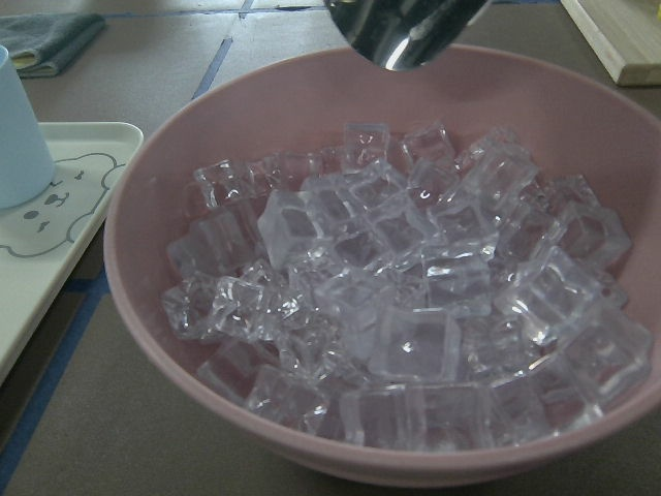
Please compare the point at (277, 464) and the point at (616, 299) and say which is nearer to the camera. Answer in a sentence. Checking the point at (277, 464) against the point at (616, 299), the one with less depth is the point at (616, 299).
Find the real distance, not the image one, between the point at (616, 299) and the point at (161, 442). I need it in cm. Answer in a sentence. In the real scene, the point at (616, 299) and the point at (161, 442) are separated by 18.8 cm, point to point.
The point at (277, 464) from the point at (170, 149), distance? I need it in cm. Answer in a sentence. Taking depth into account, the point at (277, 464) and the point at (170, 149) are 13.7 cm apart.
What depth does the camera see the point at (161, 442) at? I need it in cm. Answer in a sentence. The depth of the point at (161, 442) is 20.6 cm.
